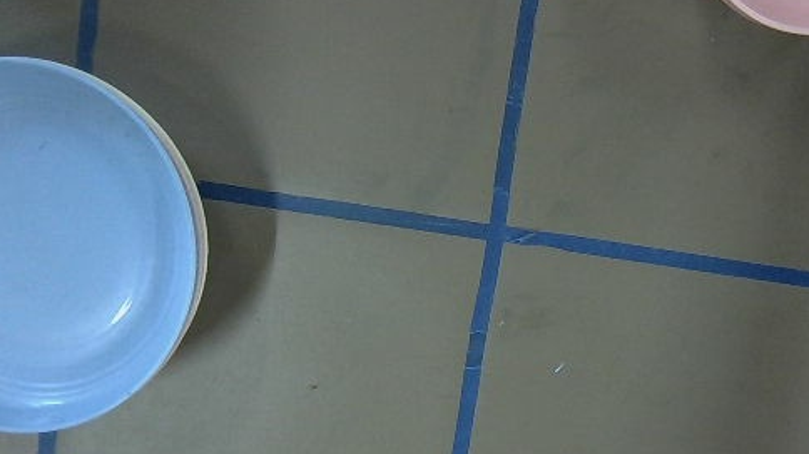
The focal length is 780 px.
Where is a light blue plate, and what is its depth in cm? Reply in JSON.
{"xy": [84, 219], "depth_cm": 44.3}
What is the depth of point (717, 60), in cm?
45.9
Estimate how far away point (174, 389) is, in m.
0.467
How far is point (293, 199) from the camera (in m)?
0.455
